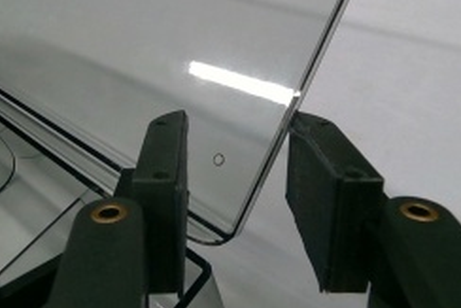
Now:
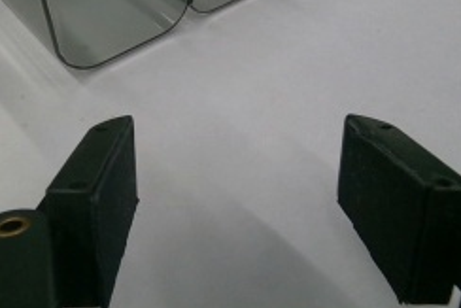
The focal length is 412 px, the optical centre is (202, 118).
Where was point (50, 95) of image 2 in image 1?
out of view
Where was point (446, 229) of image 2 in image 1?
on the gripper
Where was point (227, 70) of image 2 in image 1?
out of view
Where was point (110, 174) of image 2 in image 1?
on the gripper
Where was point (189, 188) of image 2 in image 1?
out of view
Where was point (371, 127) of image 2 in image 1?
on the gripper
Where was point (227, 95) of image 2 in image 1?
out of view
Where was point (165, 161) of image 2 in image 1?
out of view
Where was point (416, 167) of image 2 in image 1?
on the gripper
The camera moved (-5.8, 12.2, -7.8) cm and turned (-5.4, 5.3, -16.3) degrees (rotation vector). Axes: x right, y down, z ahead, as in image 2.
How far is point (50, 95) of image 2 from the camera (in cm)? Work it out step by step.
Same point in image 1: out of view, so can't triangulate
Depth by eye ≈ 14.8 cm
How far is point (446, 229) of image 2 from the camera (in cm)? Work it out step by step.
Same point in image 1: it moves with the camera, so can't triangulate
Depth by eye ≈ 6.8 cm
